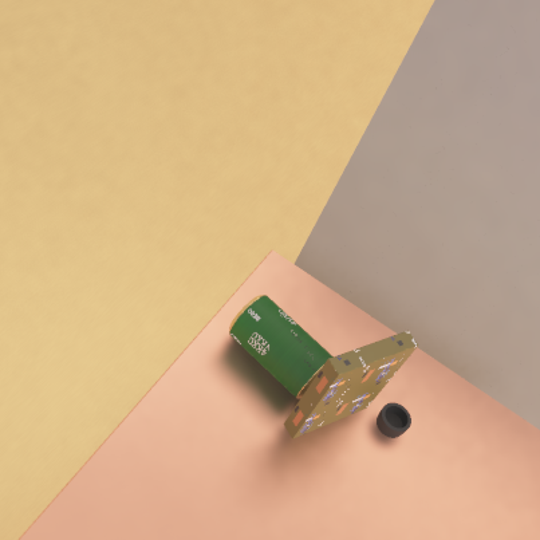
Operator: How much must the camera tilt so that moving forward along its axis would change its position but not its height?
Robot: 47 degrees
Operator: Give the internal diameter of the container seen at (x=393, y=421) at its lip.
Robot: 3cm
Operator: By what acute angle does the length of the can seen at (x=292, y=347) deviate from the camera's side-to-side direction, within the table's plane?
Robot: 41 degrees
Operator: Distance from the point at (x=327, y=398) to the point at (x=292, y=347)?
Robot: 9cm
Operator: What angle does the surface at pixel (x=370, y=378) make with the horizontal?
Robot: 90 degrees
